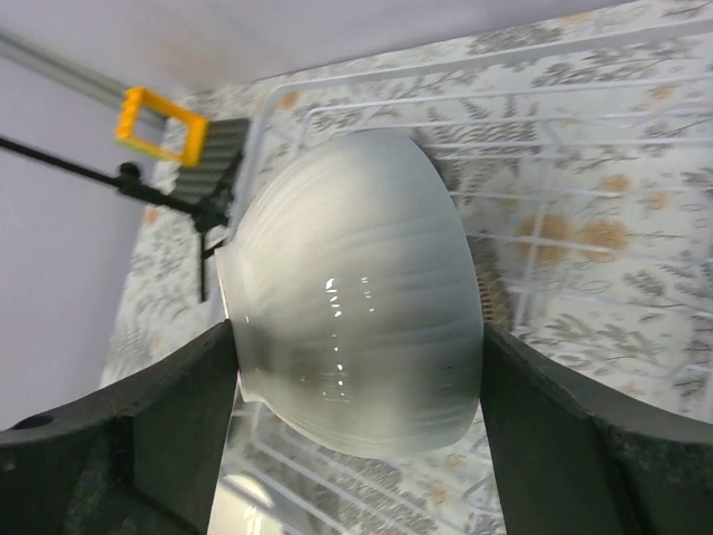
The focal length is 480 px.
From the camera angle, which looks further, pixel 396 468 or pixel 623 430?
pixel 396 468

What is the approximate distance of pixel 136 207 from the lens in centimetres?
77.2

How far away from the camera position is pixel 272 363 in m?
0.139

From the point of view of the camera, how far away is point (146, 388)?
9.2 cm

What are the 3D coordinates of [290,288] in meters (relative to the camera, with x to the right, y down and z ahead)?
(-0.018, 0.006, 0.134)

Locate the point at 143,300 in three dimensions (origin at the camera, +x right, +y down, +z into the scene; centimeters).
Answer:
(-30.1, 4.7, 67.9)

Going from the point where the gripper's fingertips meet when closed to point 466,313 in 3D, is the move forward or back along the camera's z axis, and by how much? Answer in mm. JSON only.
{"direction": "back", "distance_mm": 21}

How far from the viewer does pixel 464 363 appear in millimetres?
130

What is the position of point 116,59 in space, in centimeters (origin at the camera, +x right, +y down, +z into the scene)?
(-31.6, -27.3, 63.3)

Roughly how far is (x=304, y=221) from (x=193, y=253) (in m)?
0.530

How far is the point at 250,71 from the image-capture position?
59.9 centimetres

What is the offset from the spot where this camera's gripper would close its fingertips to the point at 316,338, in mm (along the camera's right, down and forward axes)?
(-11, -1, -18)

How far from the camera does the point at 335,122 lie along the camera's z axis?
1.678 feet

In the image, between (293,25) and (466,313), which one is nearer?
(466,313)

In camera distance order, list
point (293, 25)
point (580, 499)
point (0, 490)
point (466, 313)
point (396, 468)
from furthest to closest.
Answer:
point (293, 25) > point (396, 468) > point (466, 313) > point (580, 499) > point (0, 490)

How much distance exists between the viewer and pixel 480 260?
14.83 inches

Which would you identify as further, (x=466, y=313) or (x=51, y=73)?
(x=51, y=73)

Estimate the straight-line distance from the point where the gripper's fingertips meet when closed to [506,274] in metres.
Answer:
0.240

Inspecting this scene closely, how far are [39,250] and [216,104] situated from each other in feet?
1.056

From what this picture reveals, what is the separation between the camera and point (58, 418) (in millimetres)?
77

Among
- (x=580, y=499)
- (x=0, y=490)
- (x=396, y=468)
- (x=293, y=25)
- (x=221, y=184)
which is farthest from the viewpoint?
(x=221, y=184)

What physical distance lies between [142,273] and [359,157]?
64.2cm

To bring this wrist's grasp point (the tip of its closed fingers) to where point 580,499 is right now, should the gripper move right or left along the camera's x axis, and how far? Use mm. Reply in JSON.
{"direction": "right", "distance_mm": 36}

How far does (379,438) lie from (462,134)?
33.0cm

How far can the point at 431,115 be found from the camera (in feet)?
1.429

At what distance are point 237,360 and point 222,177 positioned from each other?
45.6 centimetres

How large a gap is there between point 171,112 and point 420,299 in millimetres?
599
